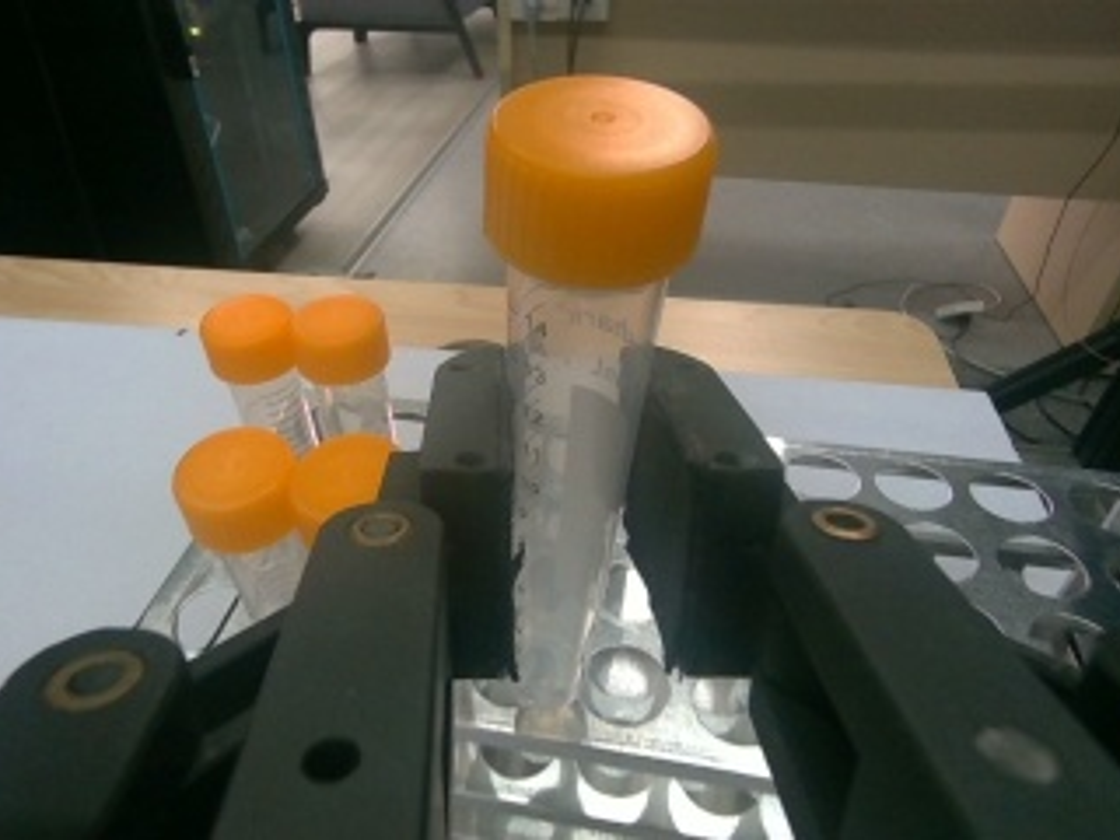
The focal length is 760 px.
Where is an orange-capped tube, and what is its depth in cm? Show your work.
Pixel: (341, 341)
Opposite edges: (299, 370), (387, 366)
Size in the image = √((387 - 299)² + (370 - 366)²) = 88 px
Actual size ≈ 1.9 cm
Depth = focal length × actual size / size in the image = 760 × 1.9 / 88 = 16.4 cm
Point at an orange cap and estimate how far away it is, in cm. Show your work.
Pixel: (232, 474)
Opposite edges: (232, 428), (232, 551)
Size in the image = 551 - 428 = 123 px
Actual size ≈ 2.2 cm
Depth = focal length × actual size / size in the image = 760 × 2.2 / 123 = 13.6 cm
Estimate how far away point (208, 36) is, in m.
1.466
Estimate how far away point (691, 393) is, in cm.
8.7
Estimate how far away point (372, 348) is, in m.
0.166
